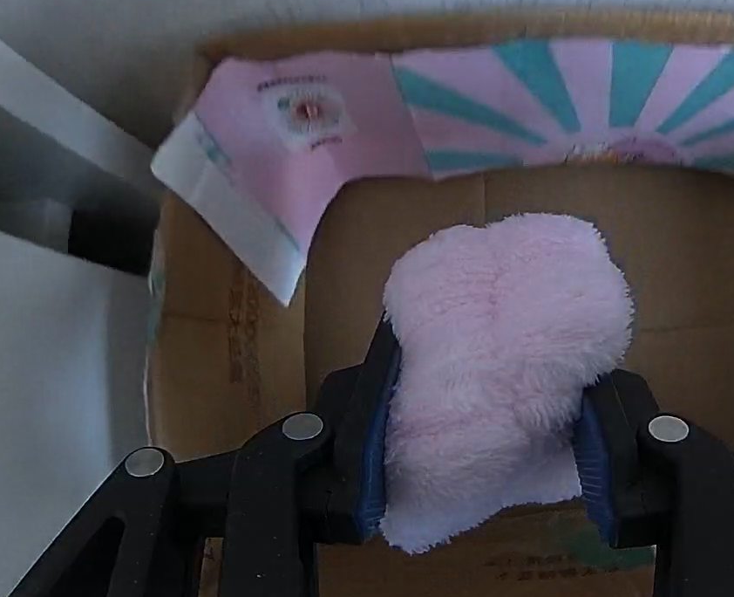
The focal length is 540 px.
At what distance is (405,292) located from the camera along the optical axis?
113 millimetres

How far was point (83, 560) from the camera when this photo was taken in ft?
0.197

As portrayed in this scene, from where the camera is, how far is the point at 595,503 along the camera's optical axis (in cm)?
7.2

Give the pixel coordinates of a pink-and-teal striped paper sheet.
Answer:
[618, 112]

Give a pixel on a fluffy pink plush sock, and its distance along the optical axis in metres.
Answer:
[505,339], 0.094 metres

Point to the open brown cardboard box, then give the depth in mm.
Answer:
(705, 234), 207 mm

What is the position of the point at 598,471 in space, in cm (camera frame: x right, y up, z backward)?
(3.4, -2.8, -7.4)

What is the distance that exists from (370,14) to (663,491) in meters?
0.172

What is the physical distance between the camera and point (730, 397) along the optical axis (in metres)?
0.194

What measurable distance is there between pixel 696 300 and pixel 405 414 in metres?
0.179

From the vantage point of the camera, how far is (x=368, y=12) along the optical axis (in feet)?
0.561

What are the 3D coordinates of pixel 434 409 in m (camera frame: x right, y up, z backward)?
(0.011, -0.020, -0.092)

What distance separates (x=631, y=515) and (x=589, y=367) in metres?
0.033

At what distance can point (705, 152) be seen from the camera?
19.6 centimetres

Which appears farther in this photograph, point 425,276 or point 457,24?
point 457,24

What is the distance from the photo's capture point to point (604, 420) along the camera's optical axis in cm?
7.9

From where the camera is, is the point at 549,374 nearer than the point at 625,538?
No

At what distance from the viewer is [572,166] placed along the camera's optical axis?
0.230 metres

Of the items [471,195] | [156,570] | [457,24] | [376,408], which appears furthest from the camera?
[471,195]

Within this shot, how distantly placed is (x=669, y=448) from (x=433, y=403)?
0.041m
